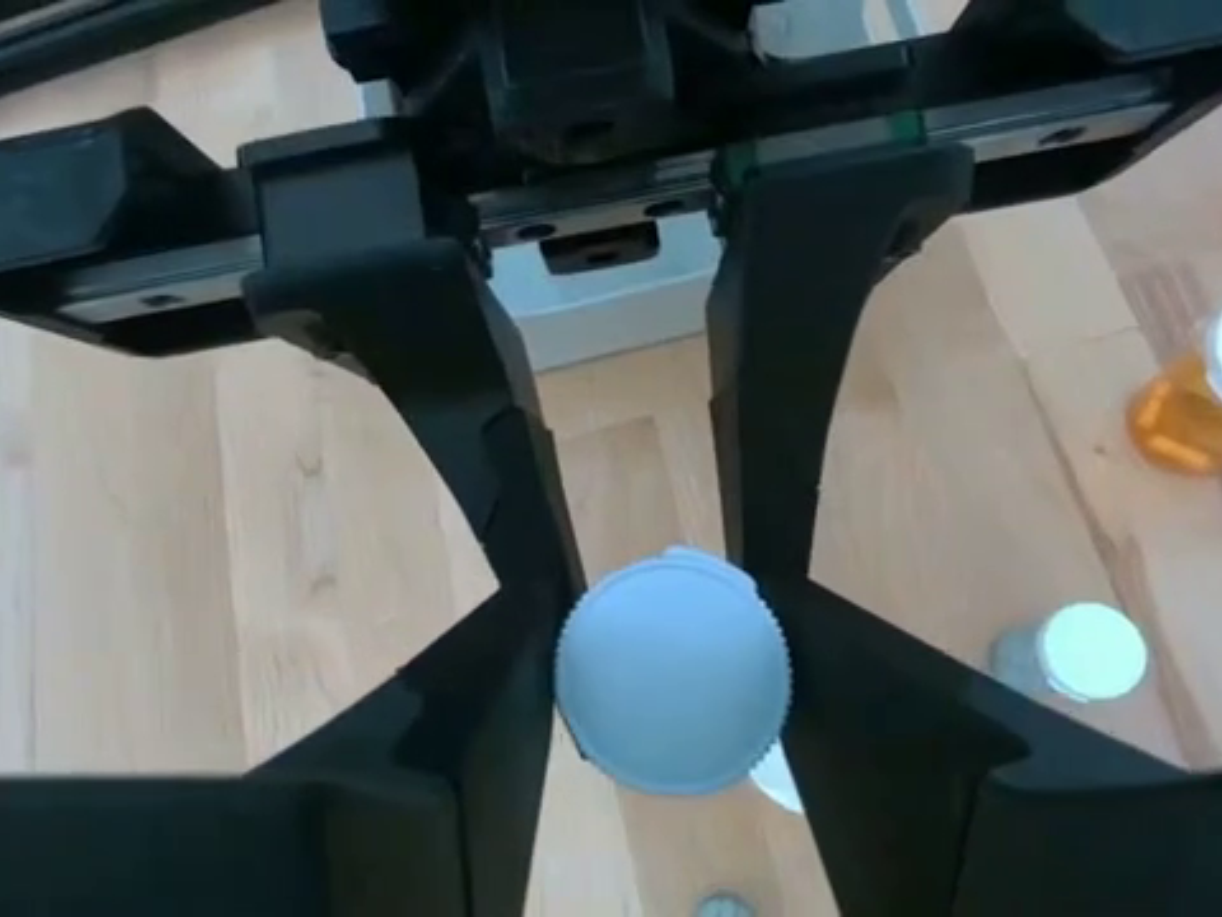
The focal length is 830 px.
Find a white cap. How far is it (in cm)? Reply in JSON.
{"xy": [673, 653], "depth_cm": 9.1}
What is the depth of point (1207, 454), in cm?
28.0
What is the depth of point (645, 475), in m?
0.33
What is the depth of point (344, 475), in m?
0.35
